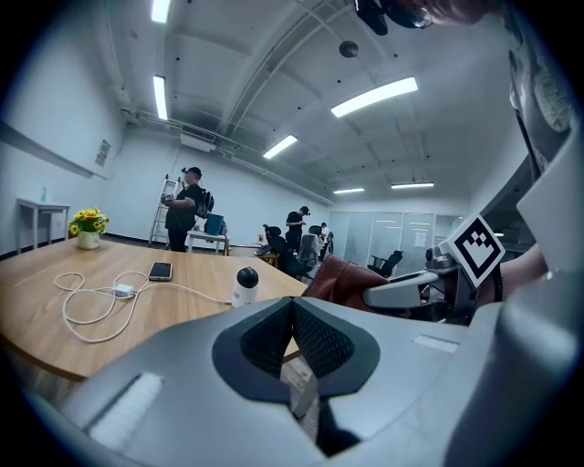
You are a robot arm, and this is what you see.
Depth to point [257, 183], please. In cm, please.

Point [257, 183] sits about 443.6 cm away.

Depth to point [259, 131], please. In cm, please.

Point [259, 131] sits about 332.4 cm away.

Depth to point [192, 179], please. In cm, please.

Point [192, 179] sits about 165.6 cm away.

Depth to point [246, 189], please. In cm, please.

Point [246, 189] sits about 421.9 cm away.

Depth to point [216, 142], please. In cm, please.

Point [216, 142] sits about 312.9 cm away.

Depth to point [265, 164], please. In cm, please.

Point [265, 164] sits about 425.2 cm away.

